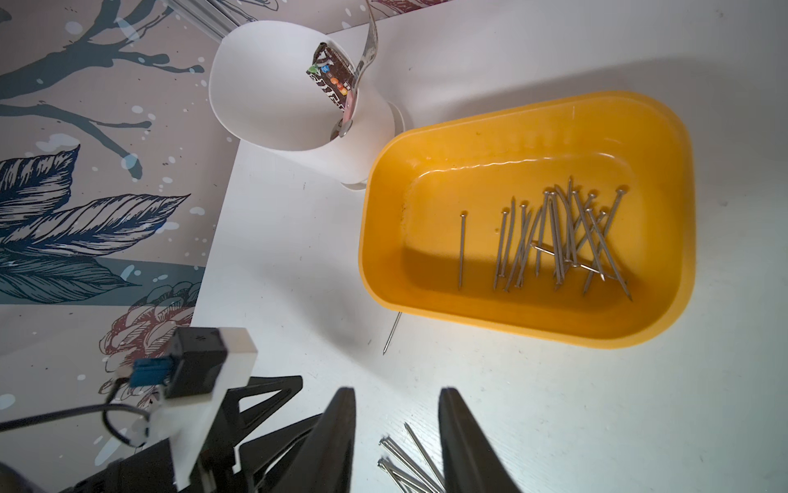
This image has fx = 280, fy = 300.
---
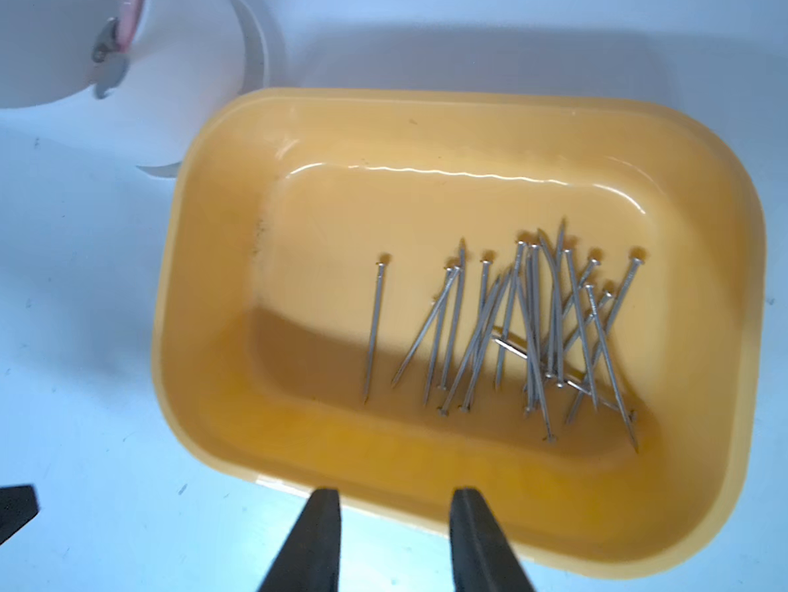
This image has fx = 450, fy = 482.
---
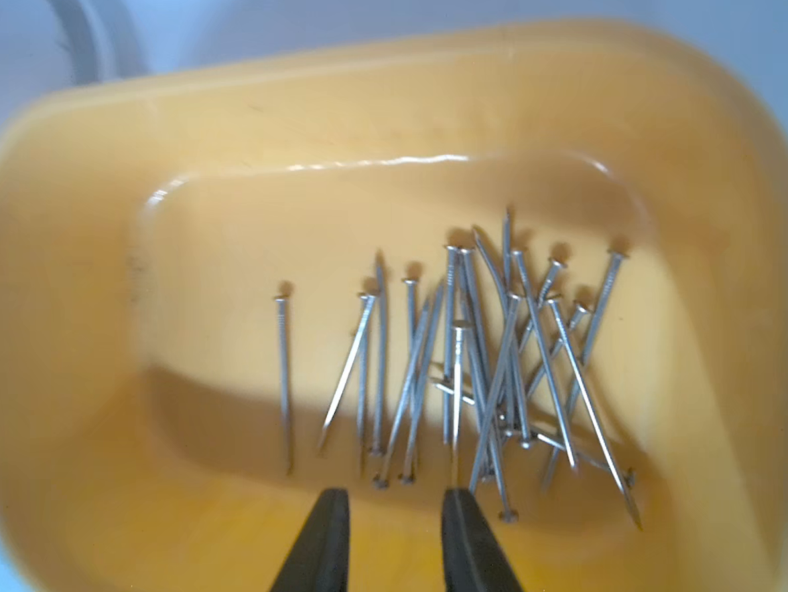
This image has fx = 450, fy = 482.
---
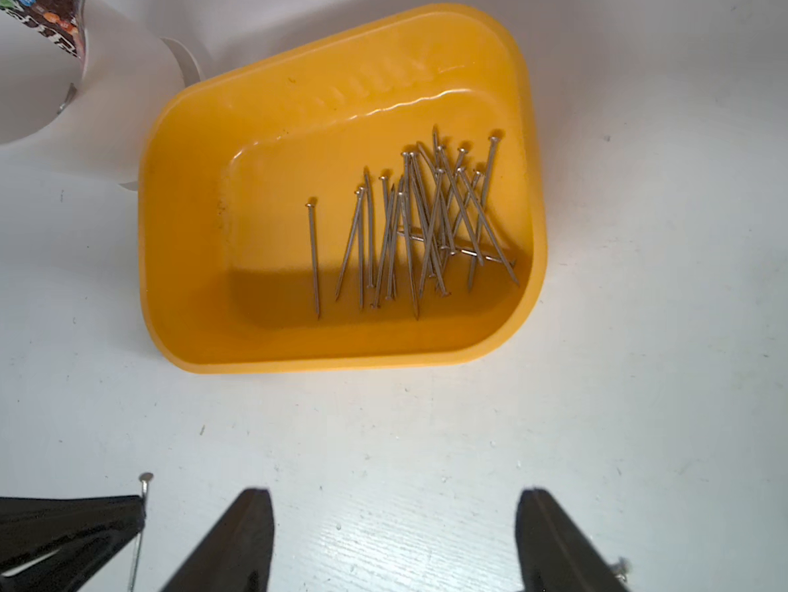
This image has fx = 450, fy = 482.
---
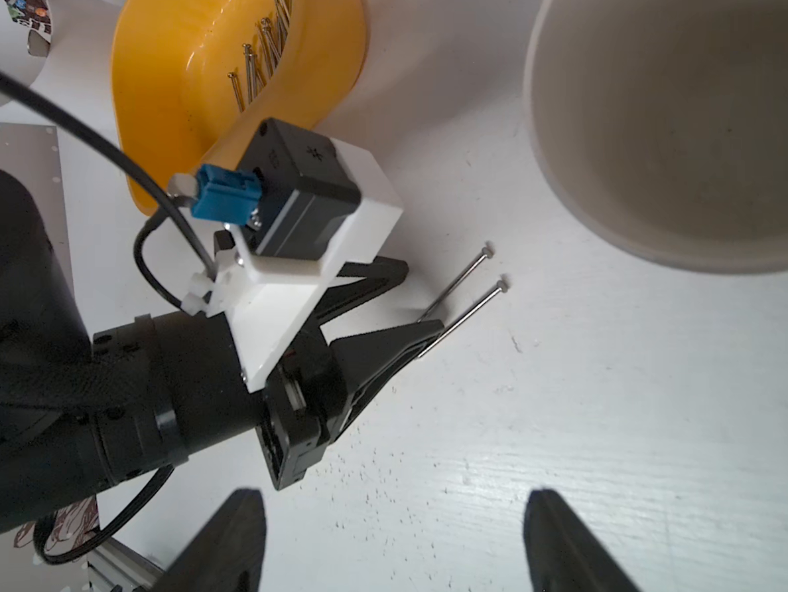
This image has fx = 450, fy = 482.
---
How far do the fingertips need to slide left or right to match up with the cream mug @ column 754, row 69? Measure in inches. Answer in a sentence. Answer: Lining my fingers up with the cream mug @ column 754, row 69 takes a sideways move of 5.0 inches right.
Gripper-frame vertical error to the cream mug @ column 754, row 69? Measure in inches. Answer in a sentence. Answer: In the eye-in-hand camera, the up/down gap between the gripper's aim and the cream mug @ column 754, row 69 is 2.8 inches up.
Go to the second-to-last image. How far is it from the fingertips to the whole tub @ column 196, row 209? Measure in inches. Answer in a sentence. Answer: The whole tub @ column 196, row 209 is located 10.8 inches from the end effector's fingertips.
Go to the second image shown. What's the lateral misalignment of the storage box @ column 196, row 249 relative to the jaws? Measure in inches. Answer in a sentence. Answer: Seen from the wrist camera, the storage box @ column 196, row 249 is offset from the fingertips by 3.9 inches left.
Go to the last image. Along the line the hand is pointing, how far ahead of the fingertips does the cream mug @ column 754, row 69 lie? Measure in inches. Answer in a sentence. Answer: The cream mug @ column 754, row 69 lies ahead of the gripper tips, along the gripper axis, by 4.2 inches.
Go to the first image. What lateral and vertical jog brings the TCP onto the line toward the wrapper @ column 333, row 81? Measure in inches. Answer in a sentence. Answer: To aim the arm at the wrapper @ column 333, row 81, jog it 2.6 inches left and 3.9 inches up.
